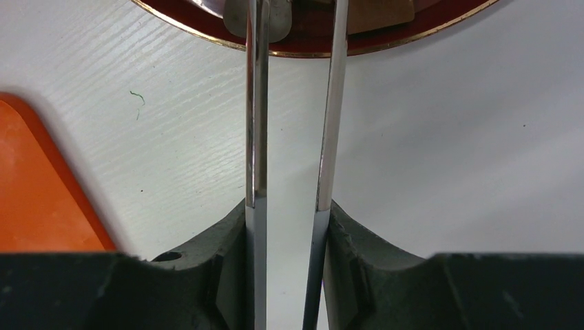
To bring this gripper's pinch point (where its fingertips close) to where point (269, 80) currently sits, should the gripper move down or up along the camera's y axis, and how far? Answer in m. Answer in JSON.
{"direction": "up", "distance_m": 0.067}

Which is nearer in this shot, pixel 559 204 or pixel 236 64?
pixel 236 64

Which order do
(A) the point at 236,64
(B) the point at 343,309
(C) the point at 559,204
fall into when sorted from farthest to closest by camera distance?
(C) the point at 559,204, (A) the point at 236,64, (B) the point at 343,309

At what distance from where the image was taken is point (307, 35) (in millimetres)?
151

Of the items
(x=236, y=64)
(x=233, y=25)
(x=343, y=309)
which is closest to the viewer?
(x=343, y=309)

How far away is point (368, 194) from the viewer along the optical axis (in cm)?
19.8

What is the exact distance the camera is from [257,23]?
93 mm

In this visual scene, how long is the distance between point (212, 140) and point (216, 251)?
0.123 m

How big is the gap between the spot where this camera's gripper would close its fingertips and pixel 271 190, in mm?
53

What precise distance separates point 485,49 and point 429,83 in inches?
1.29

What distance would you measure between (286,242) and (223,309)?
0.147 metres

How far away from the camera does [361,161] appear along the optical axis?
19.0 centimetres

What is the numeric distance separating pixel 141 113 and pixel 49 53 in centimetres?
6.1

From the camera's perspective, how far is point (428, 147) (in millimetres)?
184

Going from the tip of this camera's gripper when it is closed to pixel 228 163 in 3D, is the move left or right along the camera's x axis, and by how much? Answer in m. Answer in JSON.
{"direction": "left", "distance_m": 0.039}

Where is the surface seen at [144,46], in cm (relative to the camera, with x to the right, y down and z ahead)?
(-8.4, -7.0, 17.2)

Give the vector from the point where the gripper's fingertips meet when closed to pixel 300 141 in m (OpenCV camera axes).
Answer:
(0.008, -0.032, 0.038)

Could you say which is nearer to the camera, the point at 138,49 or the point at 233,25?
the point at 233,25

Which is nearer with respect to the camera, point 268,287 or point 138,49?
point 138,49

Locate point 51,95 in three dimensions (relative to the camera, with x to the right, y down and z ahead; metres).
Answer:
(-0.151, -0.045, 0.186)

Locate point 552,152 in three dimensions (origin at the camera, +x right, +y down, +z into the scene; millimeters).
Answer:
(160, -8, 180)

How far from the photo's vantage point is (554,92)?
16.7 cm

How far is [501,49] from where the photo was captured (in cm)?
16.1

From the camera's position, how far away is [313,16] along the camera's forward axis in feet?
0.489

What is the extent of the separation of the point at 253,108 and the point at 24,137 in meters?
0.189

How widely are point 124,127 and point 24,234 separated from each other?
0.127m

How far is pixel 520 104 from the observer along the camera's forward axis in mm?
171
